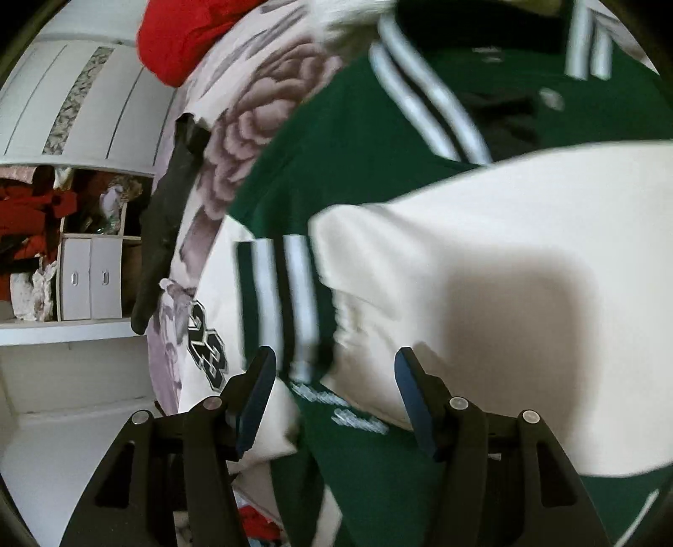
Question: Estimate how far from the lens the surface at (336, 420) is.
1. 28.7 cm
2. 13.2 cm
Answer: 2

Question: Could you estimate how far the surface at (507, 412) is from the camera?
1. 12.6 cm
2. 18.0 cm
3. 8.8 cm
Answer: 3

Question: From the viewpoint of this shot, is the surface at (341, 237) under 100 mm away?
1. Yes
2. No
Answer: 2

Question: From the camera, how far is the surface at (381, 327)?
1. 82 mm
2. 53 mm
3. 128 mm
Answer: 3

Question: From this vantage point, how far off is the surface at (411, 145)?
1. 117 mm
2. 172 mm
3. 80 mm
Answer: 1

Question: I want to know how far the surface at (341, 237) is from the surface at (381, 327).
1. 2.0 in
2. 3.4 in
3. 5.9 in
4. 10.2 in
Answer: 1

